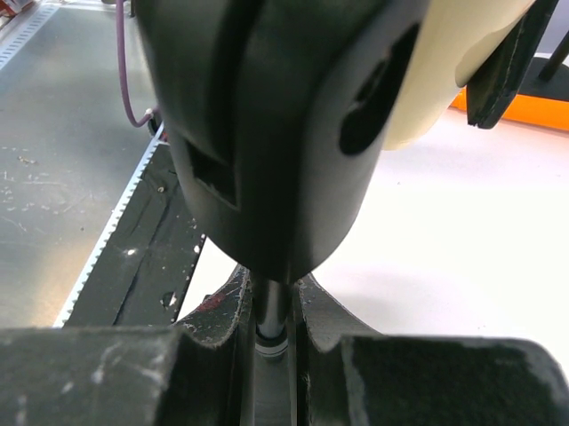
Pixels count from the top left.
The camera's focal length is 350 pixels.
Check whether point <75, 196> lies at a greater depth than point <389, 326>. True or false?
True
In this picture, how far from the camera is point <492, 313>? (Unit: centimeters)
35.5 cm
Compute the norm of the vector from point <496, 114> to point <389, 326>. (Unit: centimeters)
30.9 cm
